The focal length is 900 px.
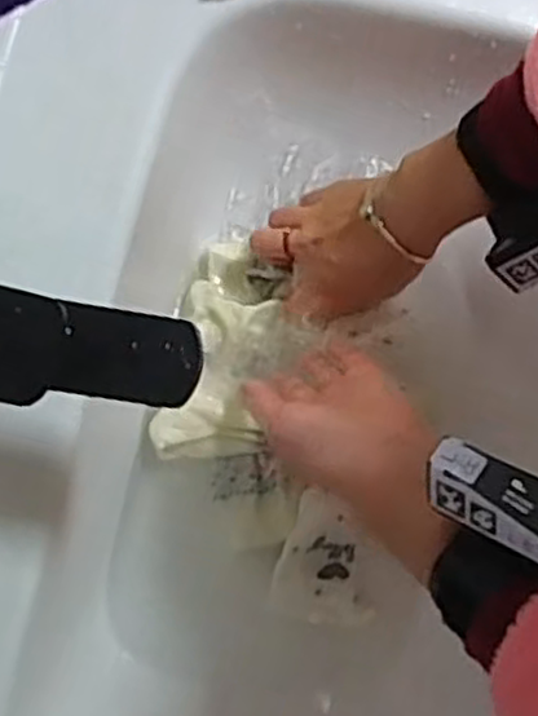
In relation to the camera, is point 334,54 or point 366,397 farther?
point 334,54

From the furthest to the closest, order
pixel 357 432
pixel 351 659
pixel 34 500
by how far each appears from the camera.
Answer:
pixel 351 659
pixel 34 500
pixel 357 432

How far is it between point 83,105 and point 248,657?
352mm

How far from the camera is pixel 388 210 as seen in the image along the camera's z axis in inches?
20.66

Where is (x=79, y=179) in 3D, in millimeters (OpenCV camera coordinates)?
(-114, -109, 538)

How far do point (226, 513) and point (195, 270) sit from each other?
0.17 metres

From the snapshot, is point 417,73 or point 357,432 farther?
point 417,73

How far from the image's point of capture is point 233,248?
632mm

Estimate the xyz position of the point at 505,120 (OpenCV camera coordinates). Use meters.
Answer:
(0.126, -0.126, 0.461)

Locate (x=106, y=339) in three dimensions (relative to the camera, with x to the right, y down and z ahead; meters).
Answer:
(-0.071, -0.009, 0.402)

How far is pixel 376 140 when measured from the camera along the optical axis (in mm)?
605

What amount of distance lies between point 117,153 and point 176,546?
0.26m

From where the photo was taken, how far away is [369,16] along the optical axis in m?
0.54

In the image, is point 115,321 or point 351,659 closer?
point 115,321

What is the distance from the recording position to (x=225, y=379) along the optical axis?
611mm

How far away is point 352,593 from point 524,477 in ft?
0.80

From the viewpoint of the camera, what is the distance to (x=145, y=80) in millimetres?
540

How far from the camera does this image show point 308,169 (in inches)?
24.54

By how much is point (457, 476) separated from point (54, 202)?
0.29 meters

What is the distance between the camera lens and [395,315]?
60.1cm

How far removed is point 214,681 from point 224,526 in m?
0.09

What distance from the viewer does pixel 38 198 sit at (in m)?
0.53

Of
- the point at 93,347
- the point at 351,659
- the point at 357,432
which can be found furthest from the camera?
the point at 351,659
